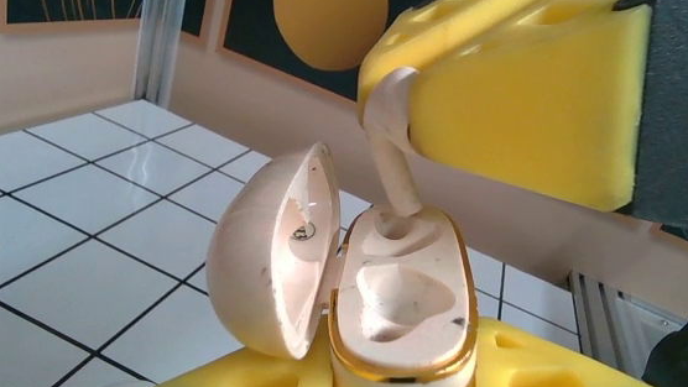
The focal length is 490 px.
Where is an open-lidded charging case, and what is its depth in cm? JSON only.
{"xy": [395, 289], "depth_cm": 8.0}
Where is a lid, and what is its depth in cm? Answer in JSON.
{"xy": [274, 244], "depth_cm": 6.4}
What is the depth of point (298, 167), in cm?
8.2
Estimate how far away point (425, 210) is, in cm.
9.8
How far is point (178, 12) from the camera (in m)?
0.758
